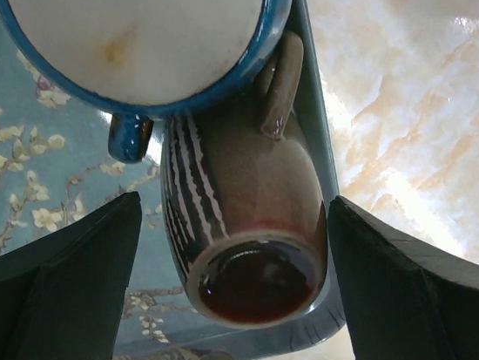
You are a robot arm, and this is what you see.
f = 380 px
Input: Going by the picture, should the blue mug at (146, 26) be shifted left or right to make it less off-centre? Format: JSON
Output: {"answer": "right"}
Input: Would you need to subtract from the blossom-patterned tray at (5, 172)'s x-coordinate to reach the centre's x? Format: JSON
Output: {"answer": "no"}
Input: To move the blossom-patterned tray at (5, 172) farther from the middle of the picture, which way would it have to go, left or right? Format: JSON
Output: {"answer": "left"}
